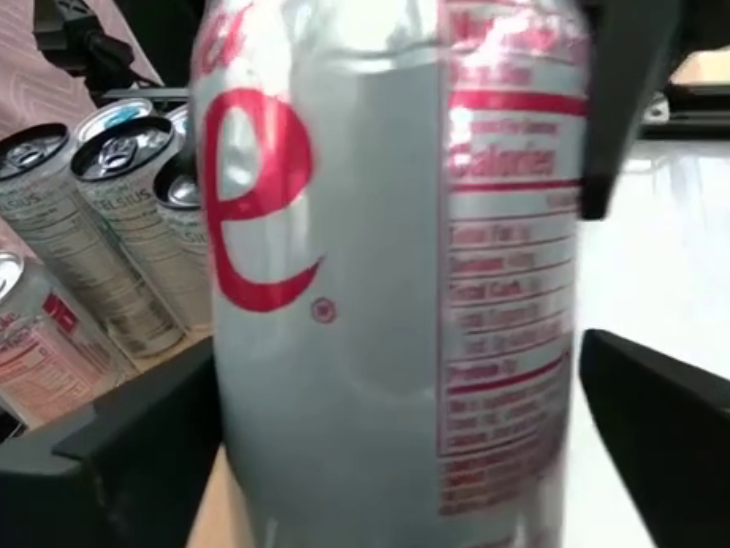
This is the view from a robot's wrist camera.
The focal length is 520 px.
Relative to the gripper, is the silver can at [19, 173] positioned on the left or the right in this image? left
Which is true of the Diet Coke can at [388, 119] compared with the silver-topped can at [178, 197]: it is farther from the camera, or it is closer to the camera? closer
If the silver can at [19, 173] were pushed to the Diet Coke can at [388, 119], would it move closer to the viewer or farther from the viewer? closer
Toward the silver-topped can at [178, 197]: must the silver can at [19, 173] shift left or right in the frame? right
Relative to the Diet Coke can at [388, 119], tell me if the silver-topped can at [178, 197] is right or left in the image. left
